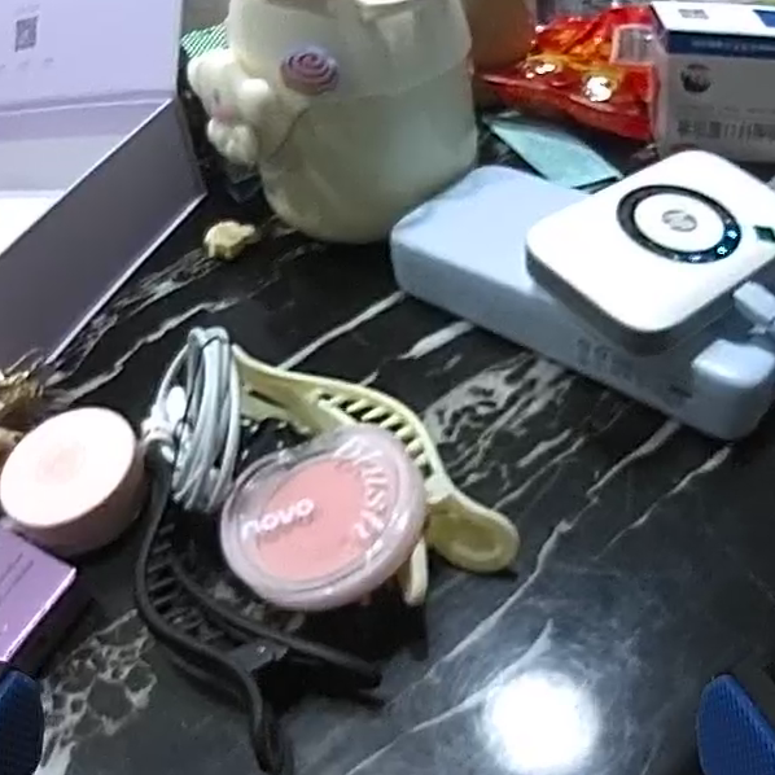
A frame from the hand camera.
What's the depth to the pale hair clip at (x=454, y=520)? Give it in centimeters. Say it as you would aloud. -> Twenty-two centimetres
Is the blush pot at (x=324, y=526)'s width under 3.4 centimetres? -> No
